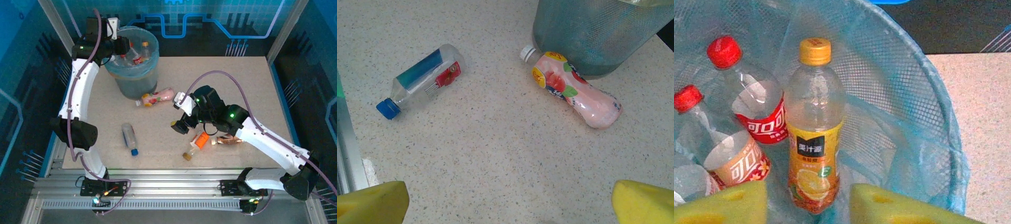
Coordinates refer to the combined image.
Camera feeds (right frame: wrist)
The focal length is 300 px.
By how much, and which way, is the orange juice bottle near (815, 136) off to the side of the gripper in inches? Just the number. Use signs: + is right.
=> 0.3
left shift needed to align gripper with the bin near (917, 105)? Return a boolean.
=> False
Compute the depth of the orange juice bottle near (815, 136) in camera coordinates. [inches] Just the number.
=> 11.7
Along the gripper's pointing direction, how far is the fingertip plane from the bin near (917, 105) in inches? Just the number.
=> 5.3
